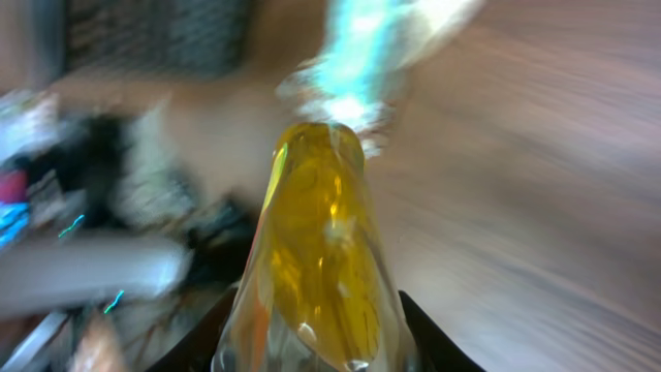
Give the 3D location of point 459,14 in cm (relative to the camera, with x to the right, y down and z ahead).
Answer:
(12.8, -16.5, 32.3)

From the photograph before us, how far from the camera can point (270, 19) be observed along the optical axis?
1.843ft

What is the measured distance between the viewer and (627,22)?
248mm

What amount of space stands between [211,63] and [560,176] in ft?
1.630

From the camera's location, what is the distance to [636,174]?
0.248 metres

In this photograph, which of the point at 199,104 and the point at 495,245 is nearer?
the point at 495,245

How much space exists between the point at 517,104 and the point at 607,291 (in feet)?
0.557

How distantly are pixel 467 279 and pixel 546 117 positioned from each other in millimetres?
172

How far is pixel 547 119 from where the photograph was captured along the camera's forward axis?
0.287 m

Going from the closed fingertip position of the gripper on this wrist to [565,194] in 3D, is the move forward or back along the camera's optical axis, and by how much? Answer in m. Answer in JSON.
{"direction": "forward", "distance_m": 0.185}

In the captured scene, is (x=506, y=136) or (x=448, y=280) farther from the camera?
(x=448, y=280)

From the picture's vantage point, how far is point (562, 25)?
27.6cm

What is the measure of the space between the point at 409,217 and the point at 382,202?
1.64 inches

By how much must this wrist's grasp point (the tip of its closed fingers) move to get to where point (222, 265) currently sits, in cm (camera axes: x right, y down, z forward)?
(-14.8, 7.9, 37.7)

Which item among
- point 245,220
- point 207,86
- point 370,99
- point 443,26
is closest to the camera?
point 443,26

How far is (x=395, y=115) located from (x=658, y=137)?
0.222 metres

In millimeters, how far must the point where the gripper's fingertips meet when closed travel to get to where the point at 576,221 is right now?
275

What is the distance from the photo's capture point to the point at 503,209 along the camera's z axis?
316mm

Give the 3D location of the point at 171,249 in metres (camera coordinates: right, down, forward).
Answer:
(-0.198, 0.083, 0.426)

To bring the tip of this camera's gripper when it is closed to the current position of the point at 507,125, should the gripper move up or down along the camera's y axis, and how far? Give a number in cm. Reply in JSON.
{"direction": "up", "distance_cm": 8.9}

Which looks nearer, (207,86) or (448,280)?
(448,280)

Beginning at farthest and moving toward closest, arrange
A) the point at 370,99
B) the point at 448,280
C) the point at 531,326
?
1. the point at 370,99
2. the point at 448,280
3. the point at 531,326

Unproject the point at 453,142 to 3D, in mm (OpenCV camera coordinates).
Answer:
(132, -44, 348)

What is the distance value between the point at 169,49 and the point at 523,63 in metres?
0.458

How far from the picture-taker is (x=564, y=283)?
283 millimetres

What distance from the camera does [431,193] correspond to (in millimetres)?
369

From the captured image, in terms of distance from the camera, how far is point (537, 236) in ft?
0.973
